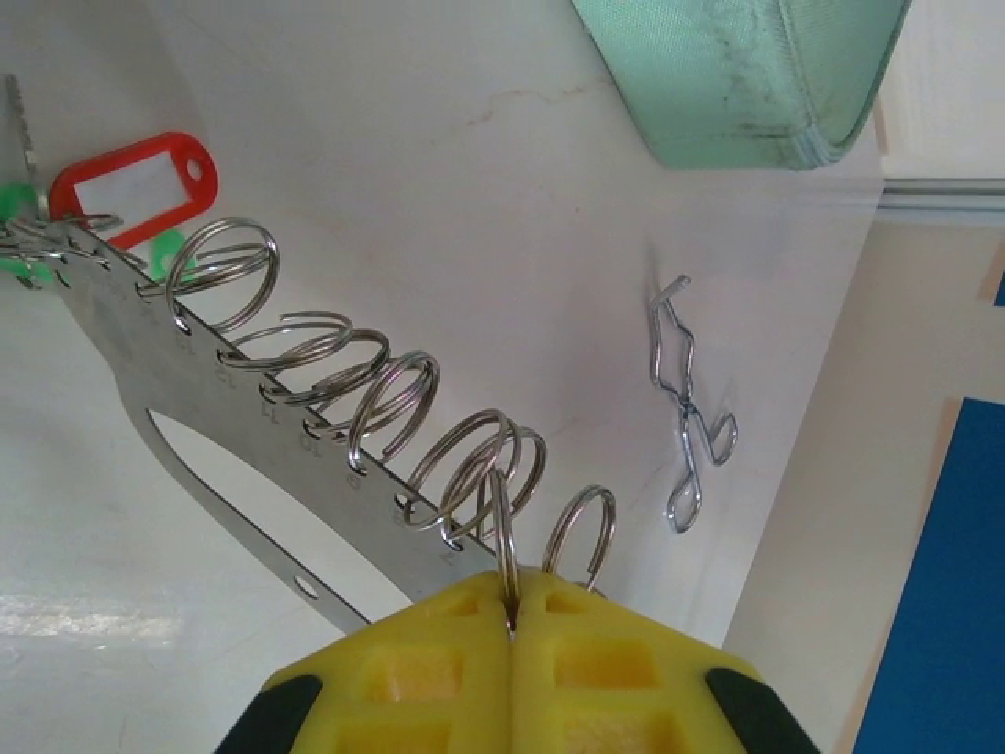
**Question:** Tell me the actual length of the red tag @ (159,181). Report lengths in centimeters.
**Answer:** 3.7

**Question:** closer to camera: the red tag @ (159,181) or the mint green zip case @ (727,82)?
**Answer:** red tag

